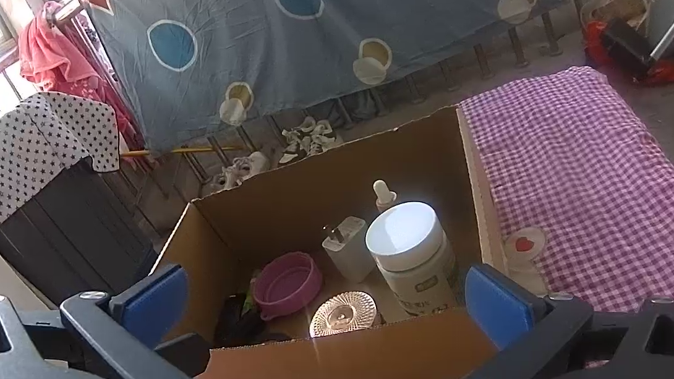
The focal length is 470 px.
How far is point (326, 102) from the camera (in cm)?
175.3
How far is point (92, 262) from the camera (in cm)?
121.9
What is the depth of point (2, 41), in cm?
173.9
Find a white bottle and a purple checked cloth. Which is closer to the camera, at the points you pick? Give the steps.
White bottle: pixel (409, 243), depth ≈ 28.1 cm
Purple checked cloth: pixel (570, 162), depth ≈ 41.3 cm
Compare the depths: 28.1 < 41.3
Closer to the camera: white bottle
